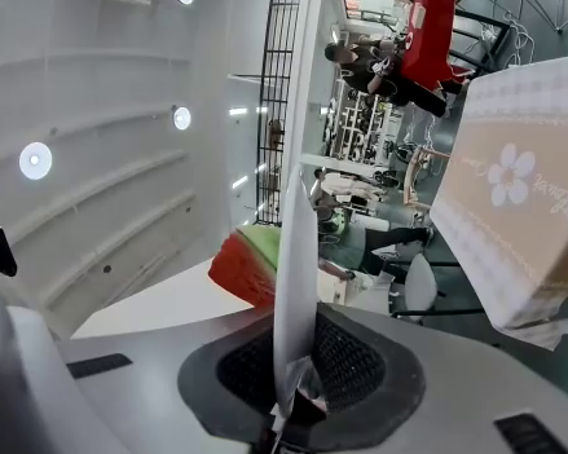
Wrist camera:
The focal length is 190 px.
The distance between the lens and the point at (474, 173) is 0.5 meters.
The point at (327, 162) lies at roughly 4.8 meters from the camera.
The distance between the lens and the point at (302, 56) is 3.6 meters.
